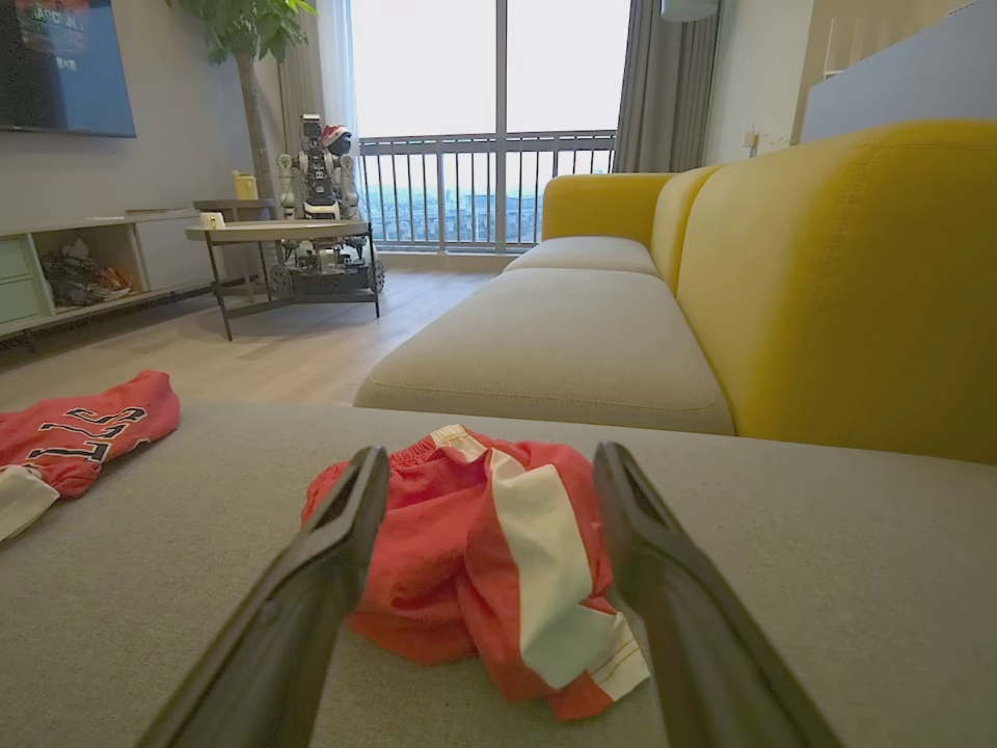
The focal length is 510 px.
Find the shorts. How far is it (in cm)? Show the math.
Location: (440, 561)
Opposite edges: (491, 678), (548, 443)
Size in pixels = √((548 - 491)² + (678 - 443)²) = 242 px
Physical size ≈ 12.0 cm
Depth = focal length × physical size / size in pixels = 510 × 12.0 / 242 = 25.3 cm
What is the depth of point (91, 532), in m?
0.36
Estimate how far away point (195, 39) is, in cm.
296.9
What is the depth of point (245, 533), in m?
0.36
